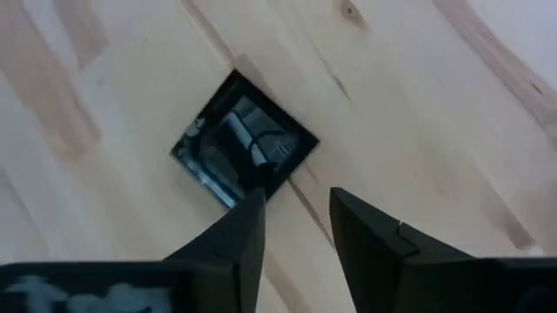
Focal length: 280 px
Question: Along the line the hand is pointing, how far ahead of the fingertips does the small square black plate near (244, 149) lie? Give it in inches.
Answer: 2.5

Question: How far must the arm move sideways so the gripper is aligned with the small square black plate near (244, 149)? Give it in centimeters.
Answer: 3.0 to the left

